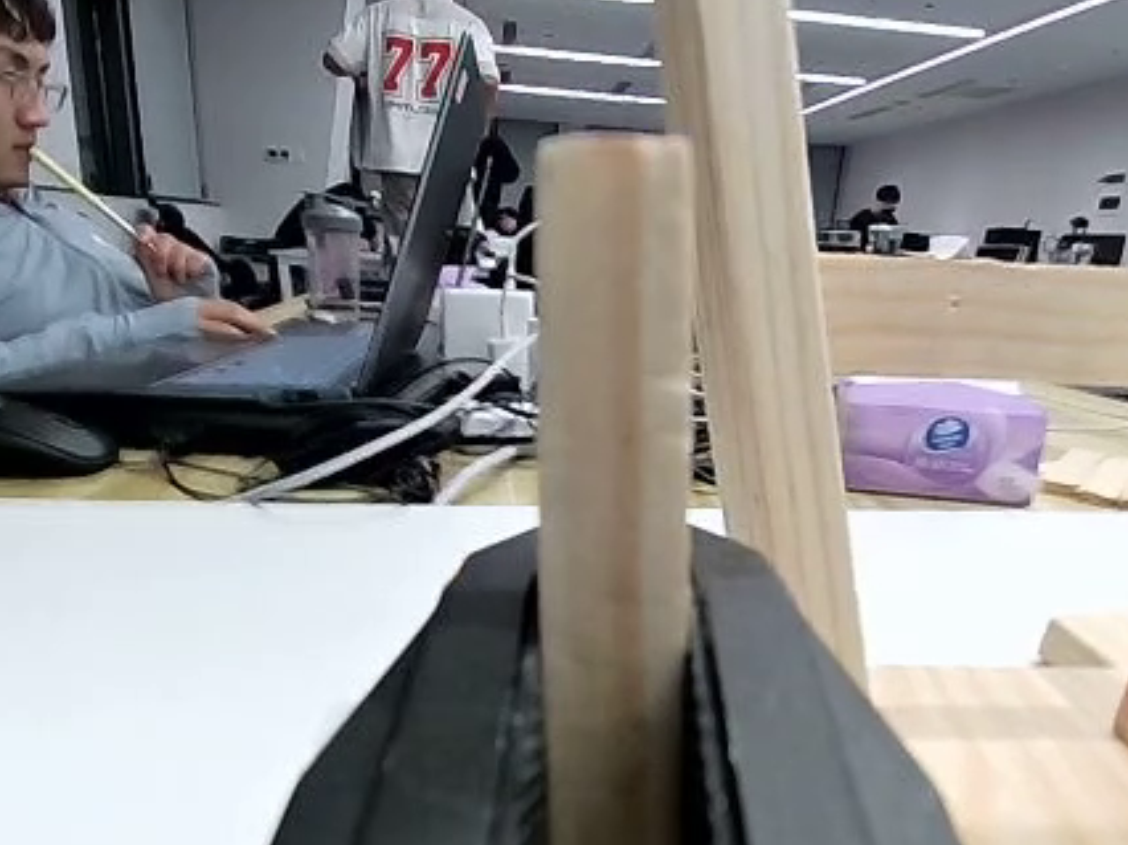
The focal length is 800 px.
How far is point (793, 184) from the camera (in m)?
0.137
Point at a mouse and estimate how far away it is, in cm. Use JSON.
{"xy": [67, 446], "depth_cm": 44.5}
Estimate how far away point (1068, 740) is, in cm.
21.3
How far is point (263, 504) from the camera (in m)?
0.371
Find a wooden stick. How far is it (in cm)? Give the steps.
Position in the image: (618, 194)
Edge pixels: (541, 638), (687, 638)
Span in pixels = 687 - 541 = 146 px
Actual span ~ 1.2 cm
Depth = focal length * actual span / span in pixels = 800 * 1.2 / 146 = 6.6 cm
